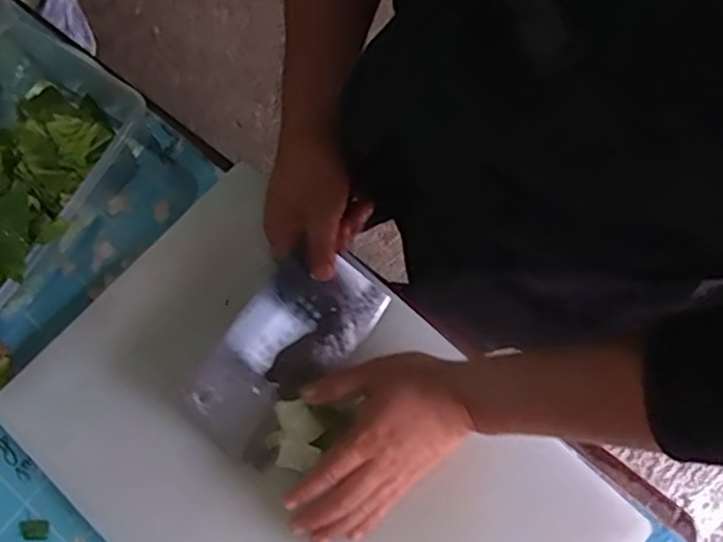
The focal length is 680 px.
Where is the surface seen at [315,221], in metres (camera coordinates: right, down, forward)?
(-0.041, -0.042, 0.561)

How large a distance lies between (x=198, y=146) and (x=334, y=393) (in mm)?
278

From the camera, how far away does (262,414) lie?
22.54 inches

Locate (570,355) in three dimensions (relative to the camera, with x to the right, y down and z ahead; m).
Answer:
(0.145, 0.061, 0.518)

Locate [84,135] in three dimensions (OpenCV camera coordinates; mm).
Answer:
(-262, -128, 604)

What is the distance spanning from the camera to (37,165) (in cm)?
55.6

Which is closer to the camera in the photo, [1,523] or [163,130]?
[1,523]

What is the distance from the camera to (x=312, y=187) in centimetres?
55.0

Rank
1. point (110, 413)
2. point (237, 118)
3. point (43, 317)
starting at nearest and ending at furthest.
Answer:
point (110, 413), point (43, 317), point (237, 118)

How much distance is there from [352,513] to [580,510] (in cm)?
21.8

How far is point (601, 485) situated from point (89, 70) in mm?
615

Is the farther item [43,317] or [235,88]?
[235,88]

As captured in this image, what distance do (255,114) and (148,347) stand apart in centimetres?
105.3

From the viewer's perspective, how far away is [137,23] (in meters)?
1.52

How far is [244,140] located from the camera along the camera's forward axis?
1507 mm

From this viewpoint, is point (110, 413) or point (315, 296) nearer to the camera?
point (110, 413)

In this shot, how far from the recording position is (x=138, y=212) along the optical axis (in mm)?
621

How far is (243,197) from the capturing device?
0.63 m

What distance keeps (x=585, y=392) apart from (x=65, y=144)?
487mm

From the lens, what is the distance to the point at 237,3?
1.59m

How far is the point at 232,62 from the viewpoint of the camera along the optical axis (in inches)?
61.35

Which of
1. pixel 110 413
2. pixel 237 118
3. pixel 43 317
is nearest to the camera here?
pixel 110 413
